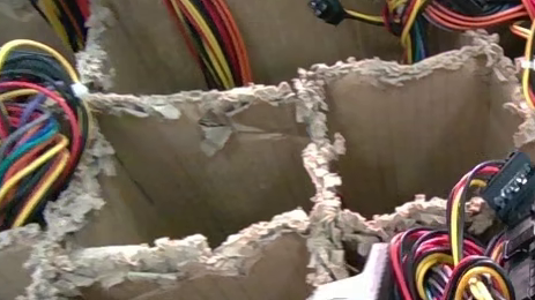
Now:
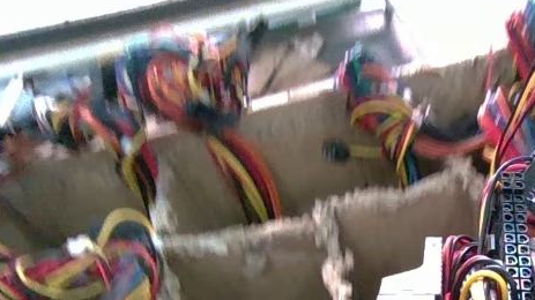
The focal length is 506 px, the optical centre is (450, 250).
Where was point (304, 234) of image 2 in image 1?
[281, 110]
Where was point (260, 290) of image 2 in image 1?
[221, 170]
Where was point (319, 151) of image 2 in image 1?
[305, 4]
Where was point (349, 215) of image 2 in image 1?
[340, 89]
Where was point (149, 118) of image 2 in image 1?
out of view
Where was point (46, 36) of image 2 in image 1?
out of view
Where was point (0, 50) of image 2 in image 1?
out of view
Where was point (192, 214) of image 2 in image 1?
[138, 71]
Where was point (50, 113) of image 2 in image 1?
out of view
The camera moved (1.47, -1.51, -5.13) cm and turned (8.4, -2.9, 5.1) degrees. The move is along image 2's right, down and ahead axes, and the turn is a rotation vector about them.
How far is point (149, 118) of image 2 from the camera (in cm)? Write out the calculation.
Same point in image 1: out of view, so can't triangulate
Depth by eye: about 28.1 cm
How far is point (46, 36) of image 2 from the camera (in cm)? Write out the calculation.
Same point in image 1: out of view, so can't triangulate
Depth by eye: about 80.0 cm
